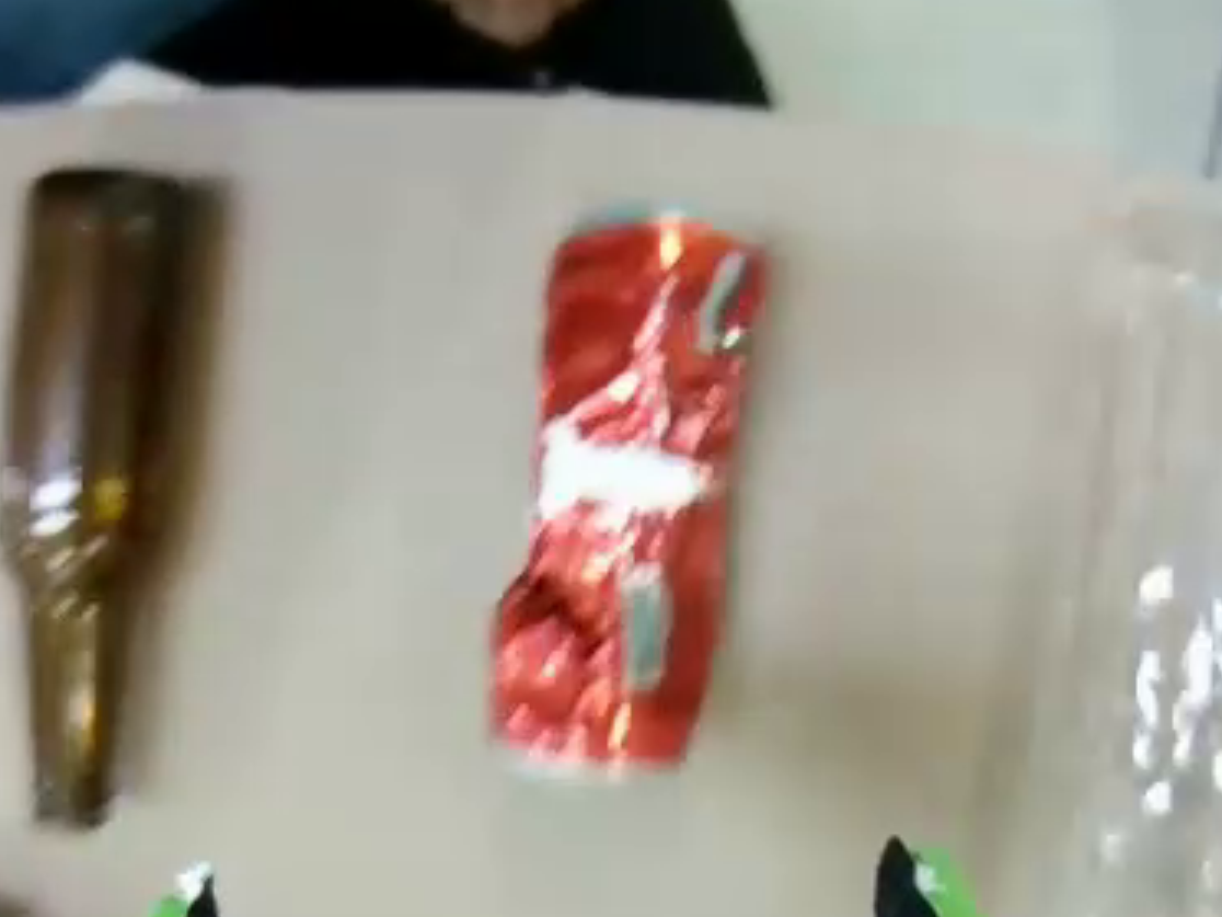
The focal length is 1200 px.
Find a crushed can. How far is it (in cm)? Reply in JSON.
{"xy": [625, 537], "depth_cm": 27.6}
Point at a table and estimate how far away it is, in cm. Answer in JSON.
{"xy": [310, 632], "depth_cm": 35.2}
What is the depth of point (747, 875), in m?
0.318
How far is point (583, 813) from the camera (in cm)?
33.1
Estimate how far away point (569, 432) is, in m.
0.275
